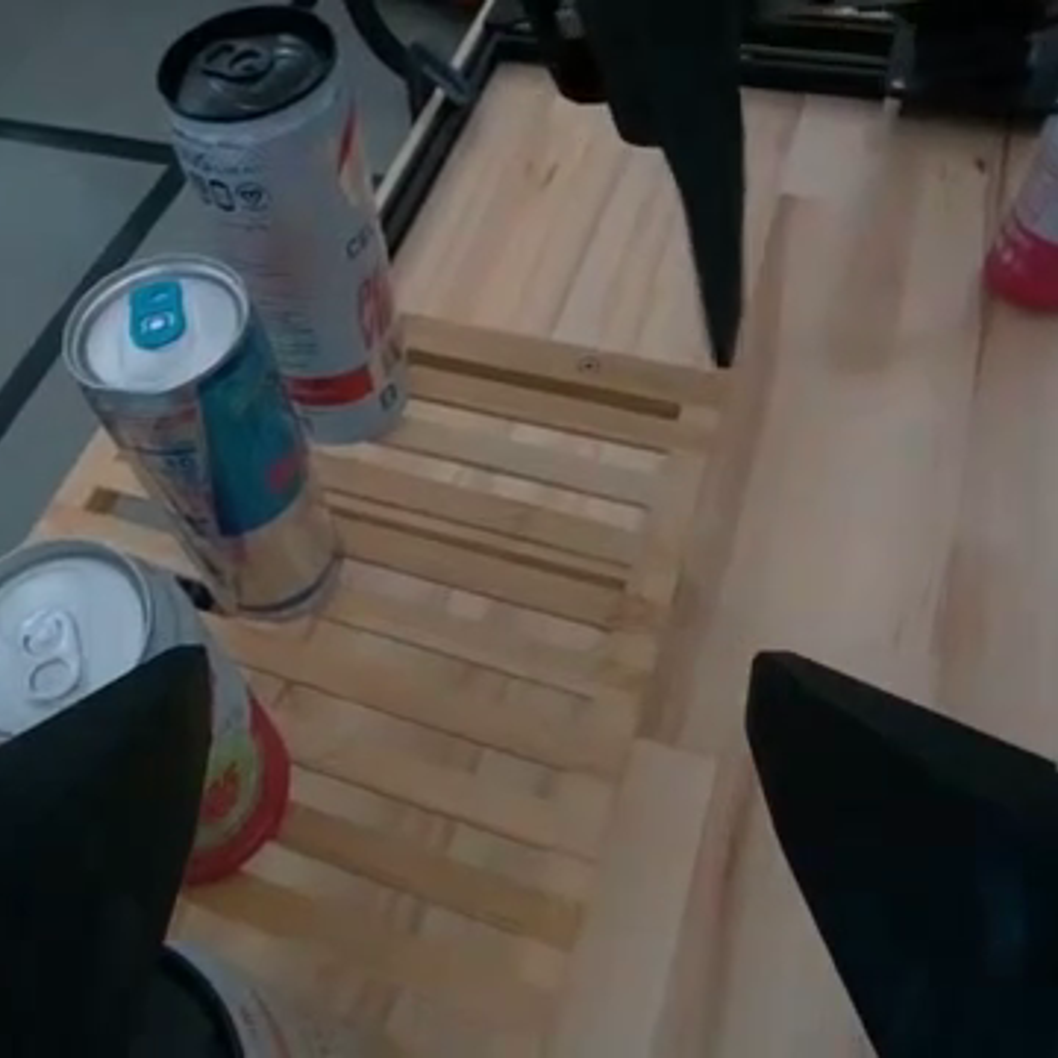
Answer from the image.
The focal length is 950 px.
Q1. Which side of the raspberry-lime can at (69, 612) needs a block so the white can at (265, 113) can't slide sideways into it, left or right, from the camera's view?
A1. Right.

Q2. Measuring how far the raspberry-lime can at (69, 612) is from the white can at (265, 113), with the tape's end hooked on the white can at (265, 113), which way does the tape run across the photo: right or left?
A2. Left.

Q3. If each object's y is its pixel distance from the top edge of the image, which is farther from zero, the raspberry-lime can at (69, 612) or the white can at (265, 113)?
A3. The raspberry-lime can.

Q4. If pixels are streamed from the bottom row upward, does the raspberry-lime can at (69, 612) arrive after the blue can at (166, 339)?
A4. No.

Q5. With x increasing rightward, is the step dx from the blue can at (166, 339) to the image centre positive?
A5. Yes.

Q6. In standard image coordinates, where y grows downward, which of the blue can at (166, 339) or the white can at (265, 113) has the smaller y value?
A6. The white can.

